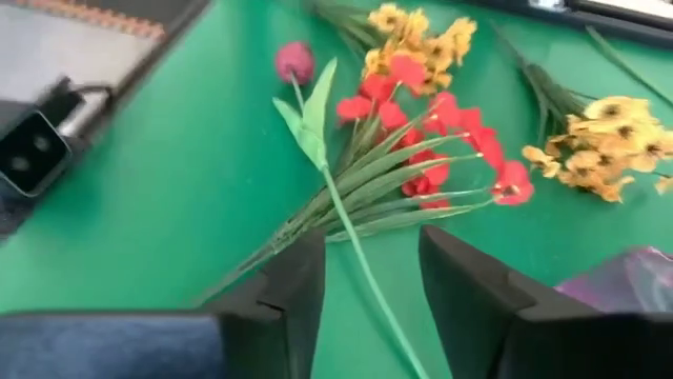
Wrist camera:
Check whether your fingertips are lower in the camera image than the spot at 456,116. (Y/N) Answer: Y.
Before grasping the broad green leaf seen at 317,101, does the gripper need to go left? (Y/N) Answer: Y
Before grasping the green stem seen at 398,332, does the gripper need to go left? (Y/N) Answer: N
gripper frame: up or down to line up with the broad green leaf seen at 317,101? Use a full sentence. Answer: For pointing at the broad green leaf seen at 317,101, the required vertical shift in the gripper's frame is up.
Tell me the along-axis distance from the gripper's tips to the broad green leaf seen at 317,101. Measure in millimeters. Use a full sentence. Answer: Counting only the direction the gripper points, the broad green leaf seen at 317,101 is ahead of the jaw tips by 198mm.
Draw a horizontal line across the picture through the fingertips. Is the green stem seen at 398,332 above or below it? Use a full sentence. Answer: The green stem seen at 398,332 appears below the fingertips in the picture.
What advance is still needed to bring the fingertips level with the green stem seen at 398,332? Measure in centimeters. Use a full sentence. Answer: Measured along the approach axis, the fingertips are short of the green stem seen at 398,332 by 6.6cm.
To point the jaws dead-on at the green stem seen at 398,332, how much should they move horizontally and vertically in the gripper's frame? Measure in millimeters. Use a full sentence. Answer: The alignment correction needed for the green stem seen at 398,332 in the end effector's frame is 28mm to the right and 98mm down.
